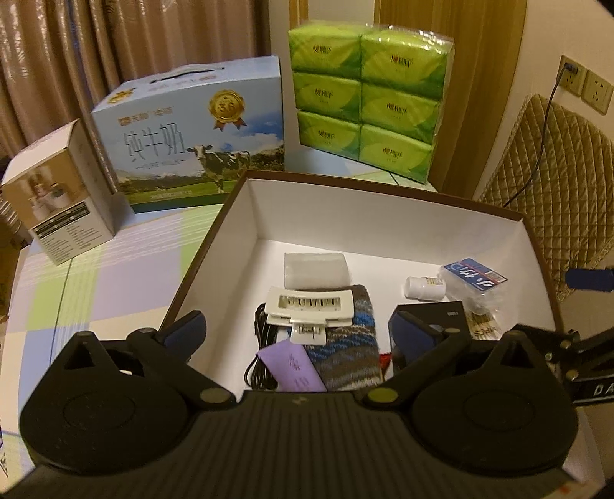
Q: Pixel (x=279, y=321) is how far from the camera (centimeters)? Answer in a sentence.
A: From the lens, pixel (x=279, y=321) is about 27.2 centimeters away.
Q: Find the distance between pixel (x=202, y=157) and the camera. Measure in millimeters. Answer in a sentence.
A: Pixel (x=202, y=157) lies at roughly 377 millimeters from the camera.
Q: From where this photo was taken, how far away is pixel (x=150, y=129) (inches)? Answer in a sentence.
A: From the lens, pixel (x=150, y=129) is about 13.0 inches away.
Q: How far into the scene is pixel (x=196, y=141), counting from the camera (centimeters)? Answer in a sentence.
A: Pixel (x=196, y=141) sits 35.6 centimeters from the camera.
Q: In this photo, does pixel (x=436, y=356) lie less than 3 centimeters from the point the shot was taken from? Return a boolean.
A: False
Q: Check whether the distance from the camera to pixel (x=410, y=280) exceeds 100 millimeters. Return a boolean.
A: True
